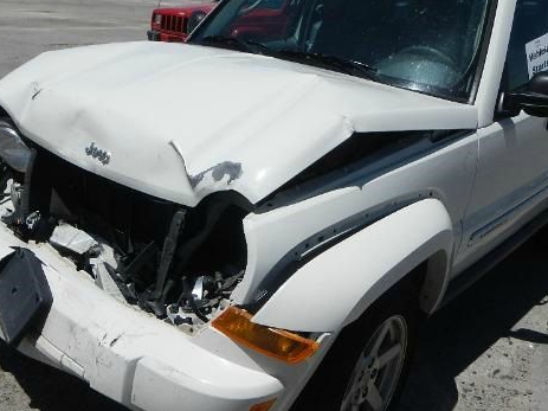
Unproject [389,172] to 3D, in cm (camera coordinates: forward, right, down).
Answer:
(252, 42, -12)

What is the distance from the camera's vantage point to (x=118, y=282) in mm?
2381

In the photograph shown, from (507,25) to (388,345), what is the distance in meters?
1.58

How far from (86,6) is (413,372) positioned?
24.7 metres

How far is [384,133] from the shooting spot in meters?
2.54

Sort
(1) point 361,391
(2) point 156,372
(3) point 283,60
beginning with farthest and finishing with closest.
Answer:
1. (3) point 283,60
2. (1) point 361,391
3. (2) point 156,372

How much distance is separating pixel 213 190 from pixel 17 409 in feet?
4.83

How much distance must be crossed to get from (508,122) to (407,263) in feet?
3.96

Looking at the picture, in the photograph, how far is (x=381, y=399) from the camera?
2.83m

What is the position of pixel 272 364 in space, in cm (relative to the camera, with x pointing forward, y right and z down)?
(206, 0, 47)

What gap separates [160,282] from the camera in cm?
229

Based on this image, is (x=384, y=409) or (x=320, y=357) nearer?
(x=320, y=357)

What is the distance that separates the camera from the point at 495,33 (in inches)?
124

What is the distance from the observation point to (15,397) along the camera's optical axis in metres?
3.00

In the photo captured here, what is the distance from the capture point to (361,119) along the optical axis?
2398 millimetres

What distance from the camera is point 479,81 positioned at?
305 centimetres

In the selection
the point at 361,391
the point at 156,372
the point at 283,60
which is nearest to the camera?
the point at 156,372

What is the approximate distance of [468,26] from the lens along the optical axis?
320 centimetres

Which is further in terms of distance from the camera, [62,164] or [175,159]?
[62,164]

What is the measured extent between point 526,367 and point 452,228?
51.7 inches

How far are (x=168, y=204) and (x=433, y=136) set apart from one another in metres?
1.11

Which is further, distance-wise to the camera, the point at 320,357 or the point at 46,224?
the point at 46,224

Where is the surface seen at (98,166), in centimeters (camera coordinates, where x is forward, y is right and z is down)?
(240, -61, -14)
